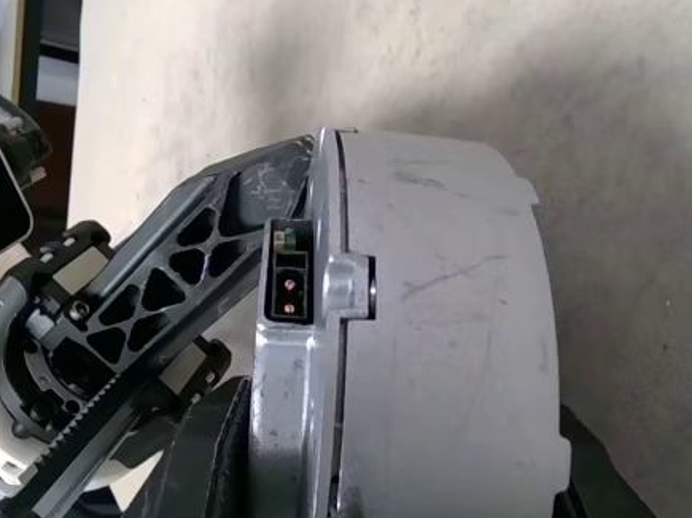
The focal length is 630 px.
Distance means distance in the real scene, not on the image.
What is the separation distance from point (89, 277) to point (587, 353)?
106mm

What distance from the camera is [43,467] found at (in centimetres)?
12.8

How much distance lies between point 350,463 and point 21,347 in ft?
0.346

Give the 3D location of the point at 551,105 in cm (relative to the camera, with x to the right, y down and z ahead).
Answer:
(4.1, -3.0, 13.0)

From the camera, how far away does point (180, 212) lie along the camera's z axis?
0.125m

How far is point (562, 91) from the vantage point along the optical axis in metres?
0.128

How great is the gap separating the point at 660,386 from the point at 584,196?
37 mm

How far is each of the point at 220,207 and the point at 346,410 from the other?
7.0 centimetres

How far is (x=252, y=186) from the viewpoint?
0.124m

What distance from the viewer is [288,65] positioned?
24.3 cm

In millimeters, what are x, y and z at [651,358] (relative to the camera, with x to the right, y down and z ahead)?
(50, 16, 104)

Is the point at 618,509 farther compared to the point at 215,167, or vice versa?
the point at 215,167

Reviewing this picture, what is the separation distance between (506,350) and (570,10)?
0.293 ft

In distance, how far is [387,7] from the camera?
18.9 centimetres

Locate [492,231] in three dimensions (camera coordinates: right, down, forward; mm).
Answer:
(17, -3, 77)

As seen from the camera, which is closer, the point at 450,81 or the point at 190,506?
the point at 190,506

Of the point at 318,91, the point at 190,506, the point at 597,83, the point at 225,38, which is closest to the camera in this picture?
the point at 190,506

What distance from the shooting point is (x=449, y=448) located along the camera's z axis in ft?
0.215

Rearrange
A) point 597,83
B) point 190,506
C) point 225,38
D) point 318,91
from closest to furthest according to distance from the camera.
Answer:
point 190,506, point 597,83, point 318,91, point 225,38

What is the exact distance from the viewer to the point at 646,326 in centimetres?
10.5

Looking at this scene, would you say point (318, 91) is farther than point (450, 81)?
Yes

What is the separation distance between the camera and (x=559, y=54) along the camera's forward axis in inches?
5.14

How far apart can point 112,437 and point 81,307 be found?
3.1 centimetres
